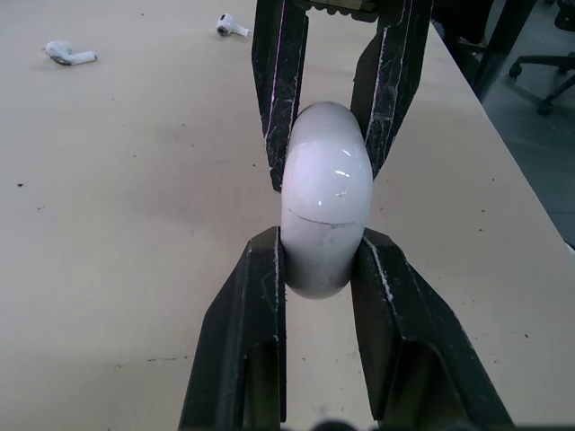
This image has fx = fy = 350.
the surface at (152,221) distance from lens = 6.2in
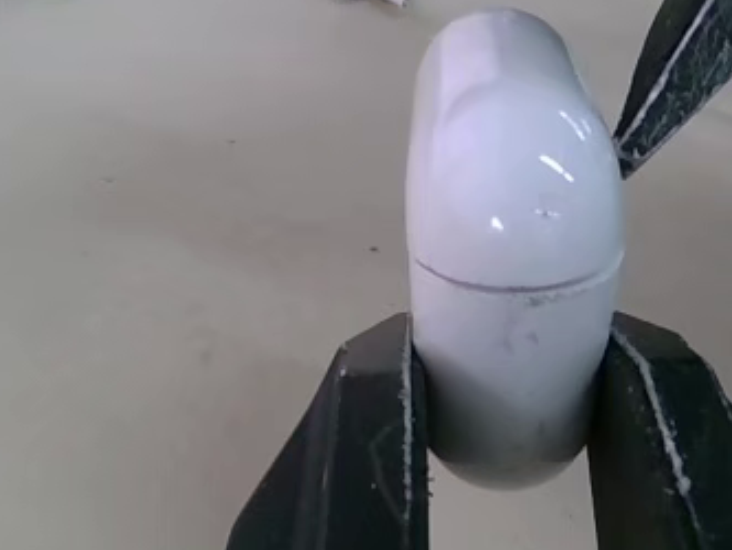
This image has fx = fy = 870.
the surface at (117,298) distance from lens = 6.8in
